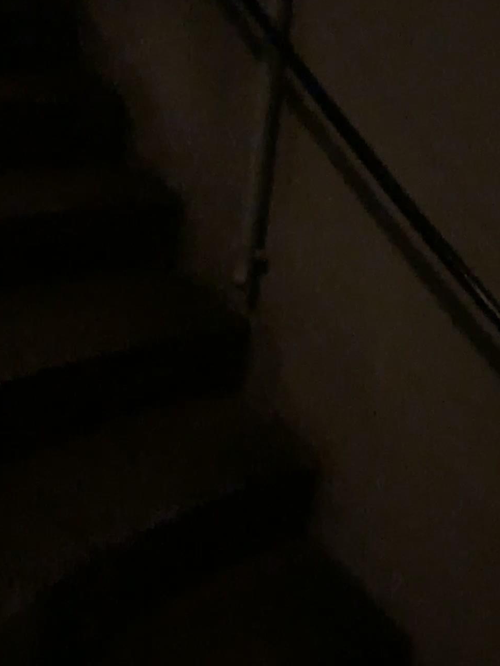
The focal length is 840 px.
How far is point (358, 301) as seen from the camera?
1.53 meters

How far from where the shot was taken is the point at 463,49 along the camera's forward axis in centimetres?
123

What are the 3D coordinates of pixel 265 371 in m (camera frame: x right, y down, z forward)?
(0.03, 0.08, 1.82)

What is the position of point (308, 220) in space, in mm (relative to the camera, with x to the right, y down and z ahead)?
(114, -220, 1626)

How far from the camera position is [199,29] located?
1.84 meters

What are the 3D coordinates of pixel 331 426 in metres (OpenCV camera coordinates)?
(0.16, 0.18, 1.65)

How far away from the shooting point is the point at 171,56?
195 cm

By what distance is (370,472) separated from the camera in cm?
156

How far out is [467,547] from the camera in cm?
137

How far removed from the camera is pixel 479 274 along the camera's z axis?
1266 millimetres

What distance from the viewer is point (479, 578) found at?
136cm

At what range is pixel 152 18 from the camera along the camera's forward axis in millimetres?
1990
